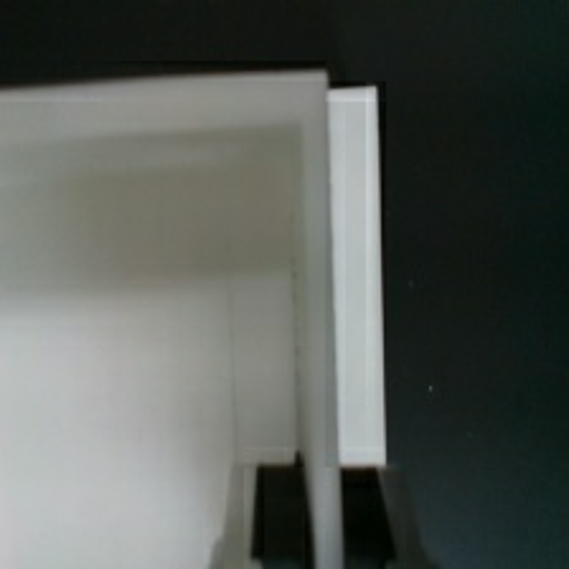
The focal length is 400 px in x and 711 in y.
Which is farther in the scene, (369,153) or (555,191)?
(555,191)

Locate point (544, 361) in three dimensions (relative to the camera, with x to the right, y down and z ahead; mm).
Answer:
(127, 23, 199)

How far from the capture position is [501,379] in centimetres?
19.7

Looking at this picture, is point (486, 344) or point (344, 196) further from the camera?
point (486, 344)

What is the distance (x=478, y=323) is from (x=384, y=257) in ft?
0.17

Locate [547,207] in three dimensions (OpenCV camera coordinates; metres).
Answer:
(0.126, -0.020, 0.196)

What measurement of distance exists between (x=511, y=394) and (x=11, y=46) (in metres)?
0.24

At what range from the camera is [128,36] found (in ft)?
0.56

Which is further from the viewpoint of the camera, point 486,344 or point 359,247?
point 486,344

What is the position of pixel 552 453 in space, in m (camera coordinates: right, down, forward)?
(0.132, 0.049, 0.202)

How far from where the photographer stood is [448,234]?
190mm

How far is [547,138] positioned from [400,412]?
4.07 inches

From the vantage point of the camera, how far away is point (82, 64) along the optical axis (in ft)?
0.55

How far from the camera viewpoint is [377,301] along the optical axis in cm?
16.1

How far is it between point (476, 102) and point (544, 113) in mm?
36

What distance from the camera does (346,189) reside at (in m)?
0.16

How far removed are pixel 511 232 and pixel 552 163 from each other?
0.03 m

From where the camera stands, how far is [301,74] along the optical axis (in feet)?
0.55

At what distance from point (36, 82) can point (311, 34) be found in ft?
0.38

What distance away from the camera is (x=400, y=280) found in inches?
7.41

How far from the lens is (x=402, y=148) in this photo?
0.19 m
